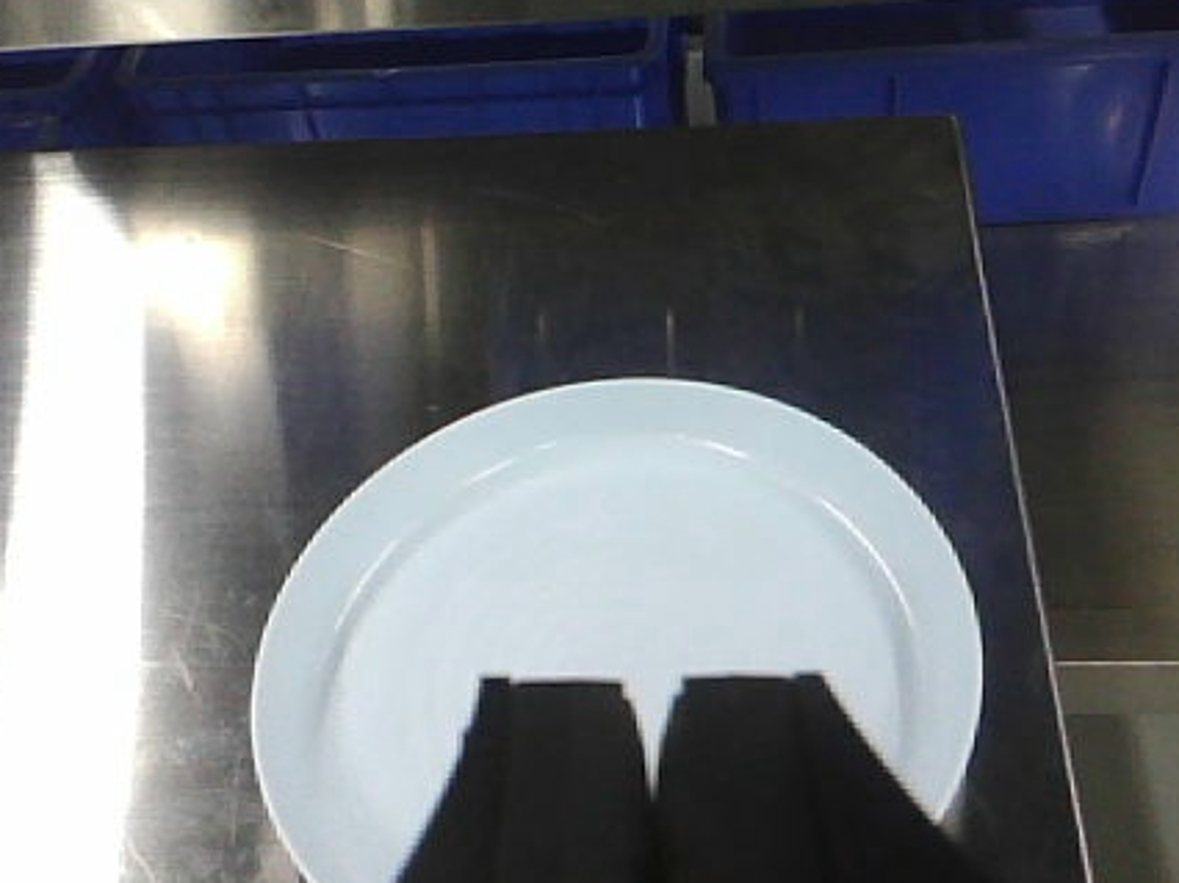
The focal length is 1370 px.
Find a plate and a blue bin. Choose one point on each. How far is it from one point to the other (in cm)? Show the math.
Plate: at (649, 532), depth ≈ 39.7 cm
Blue bin: at (1147, 101), depth ≈ 104.0 cm
Difference in the image plane ≈ 46.1 cm
Depth difference = 104.0 - 39.7 = 64.3 cm
Total distance = sqrt(difference in the image plane^2 + depth difference^2) = sqrt(46.1^2 + 64.3^2) = 79.1 cm
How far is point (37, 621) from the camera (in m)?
0.397
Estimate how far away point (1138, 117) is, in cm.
105.3
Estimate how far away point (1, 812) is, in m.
0.353
